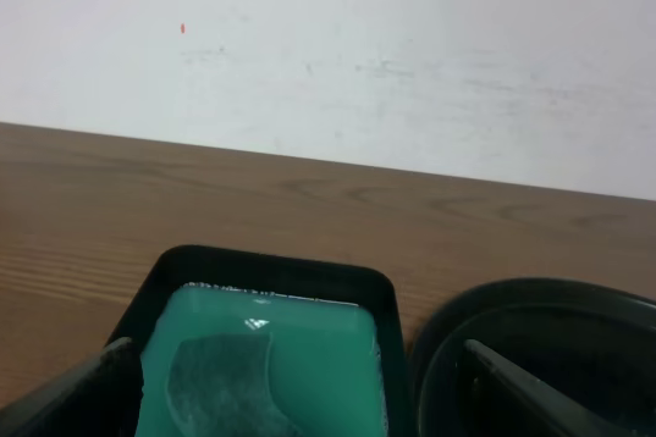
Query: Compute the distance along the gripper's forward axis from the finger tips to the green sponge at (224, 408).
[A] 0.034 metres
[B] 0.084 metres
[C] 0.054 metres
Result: B
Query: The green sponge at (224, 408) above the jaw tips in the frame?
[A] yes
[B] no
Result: B
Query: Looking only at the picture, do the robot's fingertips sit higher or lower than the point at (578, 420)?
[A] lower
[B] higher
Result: B
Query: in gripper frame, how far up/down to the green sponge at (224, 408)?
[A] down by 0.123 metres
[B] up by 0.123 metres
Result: A
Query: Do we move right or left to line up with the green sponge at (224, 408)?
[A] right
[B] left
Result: B
